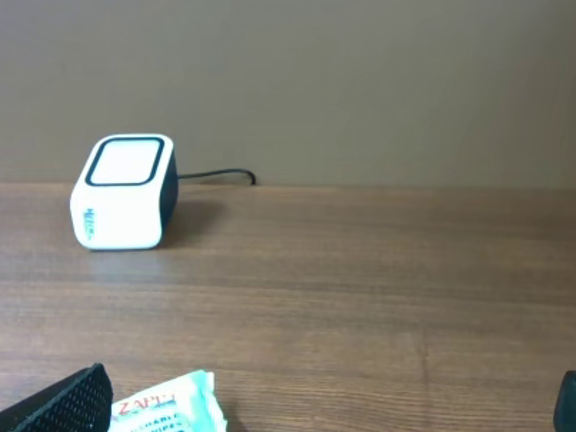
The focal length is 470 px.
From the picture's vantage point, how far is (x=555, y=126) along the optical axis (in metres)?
0.556

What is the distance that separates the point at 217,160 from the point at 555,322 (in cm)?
44.8

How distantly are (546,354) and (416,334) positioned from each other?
98 millimetres

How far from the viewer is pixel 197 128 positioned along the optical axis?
2.031 ft

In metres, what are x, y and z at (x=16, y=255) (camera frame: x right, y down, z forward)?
(-0.278, 0.041, 0.505)

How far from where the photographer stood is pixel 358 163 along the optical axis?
614 mm

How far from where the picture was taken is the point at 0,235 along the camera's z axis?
1.789 feet

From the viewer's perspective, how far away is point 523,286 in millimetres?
408

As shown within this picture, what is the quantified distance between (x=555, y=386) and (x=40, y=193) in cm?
63.1

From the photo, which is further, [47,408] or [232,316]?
[232,316]

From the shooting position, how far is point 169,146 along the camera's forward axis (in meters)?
0.540

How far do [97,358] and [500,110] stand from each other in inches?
20.13

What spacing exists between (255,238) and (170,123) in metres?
0.215

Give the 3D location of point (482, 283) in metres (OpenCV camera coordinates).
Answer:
(0.182, 0.063, 0.417)

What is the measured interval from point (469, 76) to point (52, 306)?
1.657 feet

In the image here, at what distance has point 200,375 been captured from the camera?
0.300m

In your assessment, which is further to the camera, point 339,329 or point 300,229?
point 300,229

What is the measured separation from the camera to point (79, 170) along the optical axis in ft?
2.200

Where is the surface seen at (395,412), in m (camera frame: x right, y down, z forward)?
(0.071, 0.129, 0.296)

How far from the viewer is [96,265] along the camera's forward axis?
0.480 meters

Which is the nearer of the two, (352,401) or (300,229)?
(352,401)

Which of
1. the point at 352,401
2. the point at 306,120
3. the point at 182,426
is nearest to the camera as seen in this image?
the point at 182,426

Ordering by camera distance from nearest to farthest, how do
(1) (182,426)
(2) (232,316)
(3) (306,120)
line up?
(1) (182,426), (2) (232,316), (3) (306,120)
